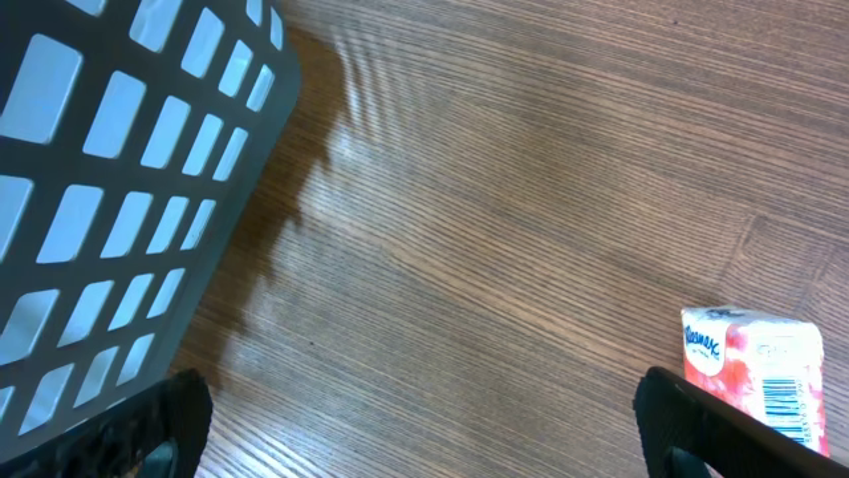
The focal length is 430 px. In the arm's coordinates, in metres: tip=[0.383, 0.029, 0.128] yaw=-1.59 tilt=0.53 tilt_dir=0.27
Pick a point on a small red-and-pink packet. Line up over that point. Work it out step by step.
Small red-and-pink packet: pixel (752, 351)
Spot straight below the gripper: (467, 316)
Gap right in the image ≈ 0.113 m
Gap up in the image ≈ -0.004 m
Image right, in the arm's axes = (cos(yaw), sin(yaw)) = (cos(-1.59), sin(-1.59)) = (-0.019, -1.000)
Image up, in the arm's axes = (-sin(yaw), cos(yaw)) = (1.000, -0.019)
Move = gap right × image right + gap up × image up = 0.113 × (-0.019, -1.000) + (-0.004) × (1.000, -0.019) = (-0.006, -0.113) m
Goal = tip + move = (0.383, 0.029) + (-0.006, -0.113) = (0.377, -0.084) m
Length of the move = √((-0.006)² + (-0.113)²) = 0.113 m
Already lined up (within 0.02 m)? 0.113 ≥ 0.02, so no
